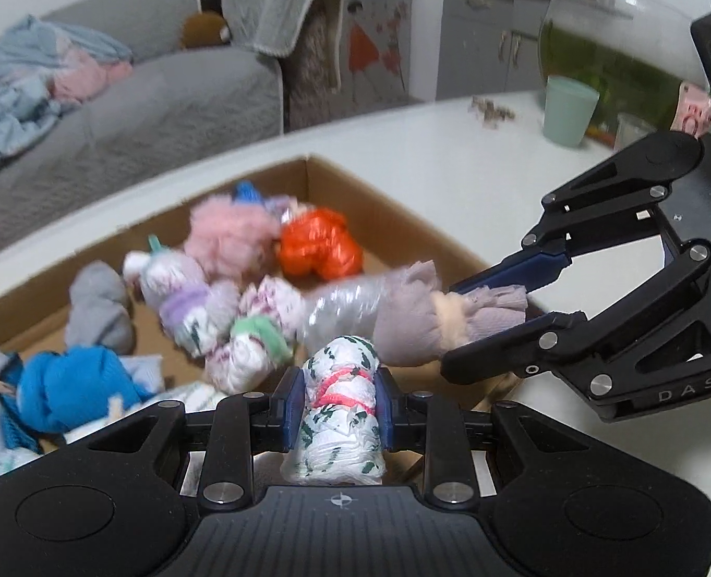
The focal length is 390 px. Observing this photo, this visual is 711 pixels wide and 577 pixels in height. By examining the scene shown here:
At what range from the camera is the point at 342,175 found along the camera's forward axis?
10.32 inches

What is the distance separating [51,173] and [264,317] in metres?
0.956

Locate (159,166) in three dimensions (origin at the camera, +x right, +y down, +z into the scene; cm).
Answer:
(-53.3, -33.6, 93.7)

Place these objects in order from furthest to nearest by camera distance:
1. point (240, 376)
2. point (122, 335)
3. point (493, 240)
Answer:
point (493, 240), point (122, 335), point (240, 376)

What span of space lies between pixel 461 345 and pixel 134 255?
0.208m

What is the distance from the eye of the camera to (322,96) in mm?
1167

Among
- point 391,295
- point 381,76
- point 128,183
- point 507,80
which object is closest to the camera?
point 391,295

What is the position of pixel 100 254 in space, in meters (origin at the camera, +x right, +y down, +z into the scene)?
(-0.174, -0.024, 0.227)

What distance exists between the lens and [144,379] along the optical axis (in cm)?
17.3

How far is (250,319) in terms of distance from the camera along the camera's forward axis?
0.190 metres

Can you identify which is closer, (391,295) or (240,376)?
(391,295)

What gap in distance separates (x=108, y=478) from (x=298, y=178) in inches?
10.60

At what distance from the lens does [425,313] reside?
143 mm

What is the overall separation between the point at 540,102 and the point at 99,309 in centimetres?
71.0

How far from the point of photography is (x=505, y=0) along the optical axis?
3.264ft

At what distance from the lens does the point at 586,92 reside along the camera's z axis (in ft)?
1.324

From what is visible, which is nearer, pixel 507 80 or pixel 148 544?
pixel 148 544

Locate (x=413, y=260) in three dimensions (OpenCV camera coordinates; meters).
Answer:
(0.036, -0.017, 0.237)

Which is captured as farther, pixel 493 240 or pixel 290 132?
pixel 290 132

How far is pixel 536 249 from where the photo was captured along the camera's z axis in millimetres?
147

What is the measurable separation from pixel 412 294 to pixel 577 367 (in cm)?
6.6

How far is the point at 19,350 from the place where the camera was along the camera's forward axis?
20.5 cm

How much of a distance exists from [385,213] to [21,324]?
10.68 inches
